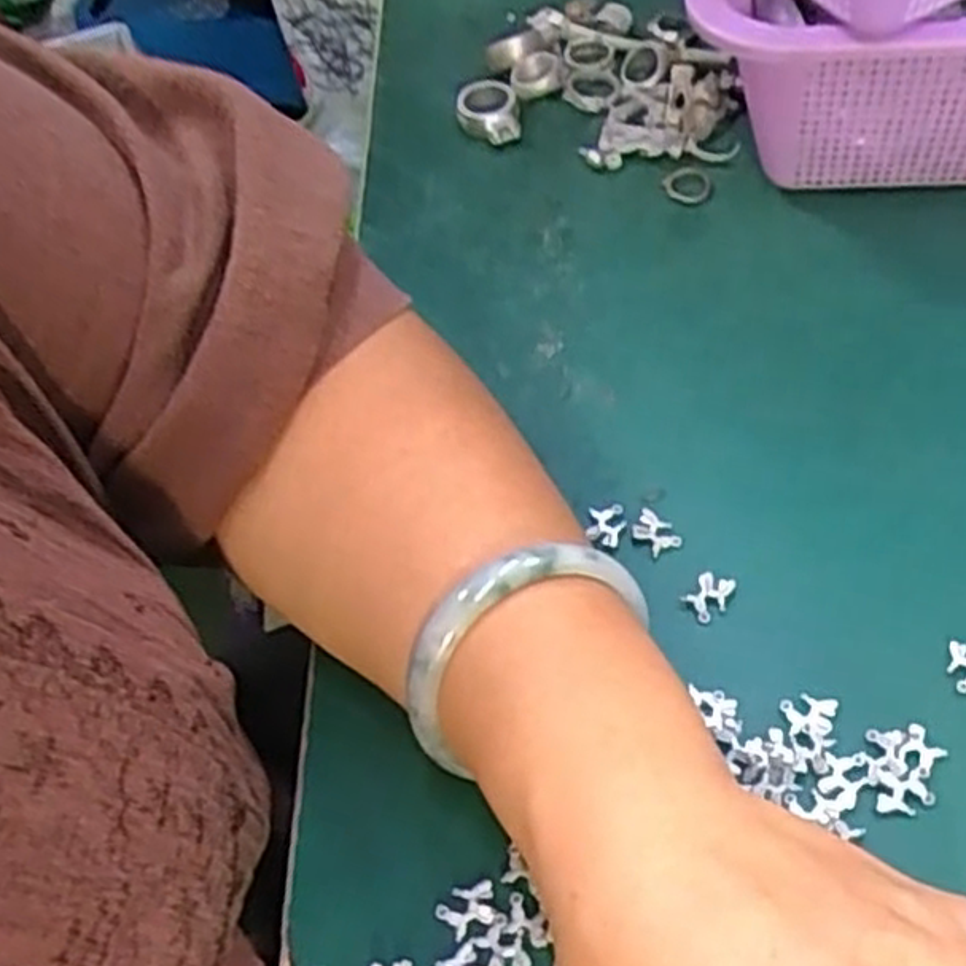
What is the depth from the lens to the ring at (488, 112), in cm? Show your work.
Opposite edges: (491, 77), (491, 147)
Physical span across the line of sight ≈ 2.9 cm
Span in the image = 147 - 77 = 70 px
Focal length ≈ 1030 px
Depth = focal length · physical span / span in the image = 1030 · 2.9 / 70 = 42.7 cm
